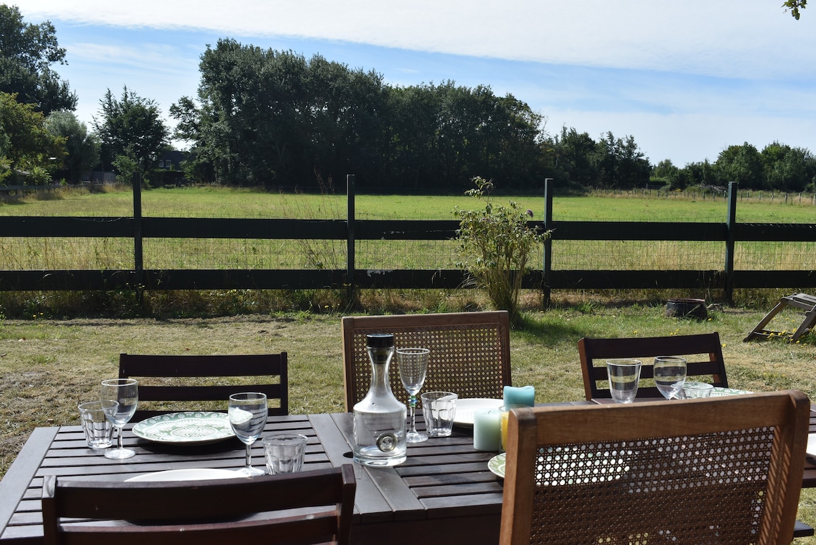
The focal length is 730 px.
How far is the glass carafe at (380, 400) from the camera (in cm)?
191.1
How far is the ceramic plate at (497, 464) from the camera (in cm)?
186.4
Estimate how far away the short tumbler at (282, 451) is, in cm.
170.7
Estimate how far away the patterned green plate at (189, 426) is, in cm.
220.5
